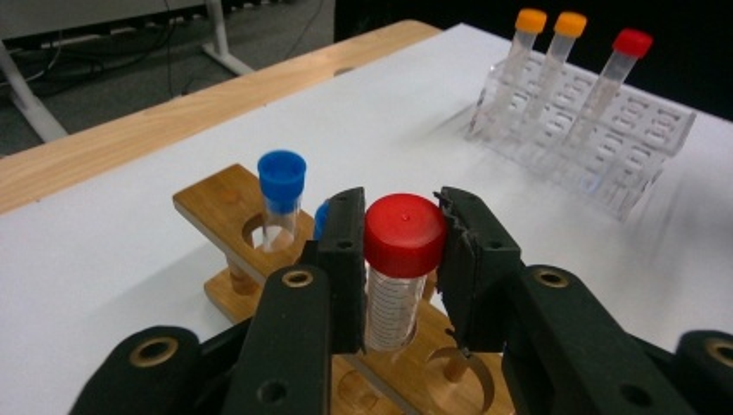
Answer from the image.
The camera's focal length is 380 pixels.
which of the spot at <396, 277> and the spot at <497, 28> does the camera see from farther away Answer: the spot at <497, 28>
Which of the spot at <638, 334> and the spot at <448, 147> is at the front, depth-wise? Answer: the spot at <638, 334>
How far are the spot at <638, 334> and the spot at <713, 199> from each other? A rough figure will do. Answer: 203 millimeters
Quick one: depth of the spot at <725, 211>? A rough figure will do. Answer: 335 millimeters
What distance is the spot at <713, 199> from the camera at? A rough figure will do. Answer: 346 millimeters
